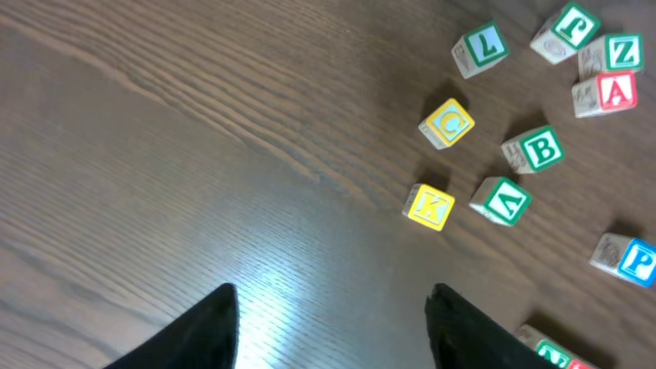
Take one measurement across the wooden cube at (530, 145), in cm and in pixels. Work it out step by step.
Actual span ≈ 3.3 cm
Opposite edges: (524, 133), (543, 170)
Span in the image = √((543 − 524)² + (170 − 133)²) = 42 px
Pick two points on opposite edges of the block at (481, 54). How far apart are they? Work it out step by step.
Actual span ≈ 3.3 cm
Opposite edges: (470, 32), (488, 68)
Span in the image = √((488 − 470)² + (68 − 32)²) = 40 px
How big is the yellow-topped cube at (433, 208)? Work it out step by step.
Actual span ≈ 3.4 cm
Opposite edges: (409, 197), (448, 215)
Span in the image = √((448 − 409)² + (215 − 197)²) = 43 px
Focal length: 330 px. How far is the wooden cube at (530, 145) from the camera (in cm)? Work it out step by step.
Distance = focal length × actual span ÷ span in the image = 330 × 3.3 ÷ 42 = 25.9 cm
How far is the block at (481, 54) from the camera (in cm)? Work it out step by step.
Distance = focal length × actual span ÷ span in the image = 330 × 3.3 ÷ 40 = 27.2 cm
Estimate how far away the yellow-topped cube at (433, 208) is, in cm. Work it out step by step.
Distance = focal length × actual span ÷ span in the image = 330 × 3.4 ÷ 43 = 26.1 cm
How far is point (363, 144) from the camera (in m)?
0.303
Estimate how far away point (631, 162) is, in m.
0.295
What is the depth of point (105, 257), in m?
0.313
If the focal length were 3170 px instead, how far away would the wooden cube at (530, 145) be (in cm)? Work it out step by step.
Distance = focal length × actual span ÷ span in the image = 3170 × 3.3 ÷ 42 = 249.1 cm
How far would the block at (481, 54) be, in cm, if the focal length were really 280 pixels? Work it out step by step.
Distance = focal length × actual span ÷ span in the image = 280 × 3.3 ÷ 40 = 23.1 cm
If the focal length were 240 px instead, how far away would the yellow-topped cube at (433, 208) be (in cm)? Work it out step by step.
Distance = focal length × actual span ÷ span in the image = 240 × 3.4 ÷ 43 = 19.0 cm
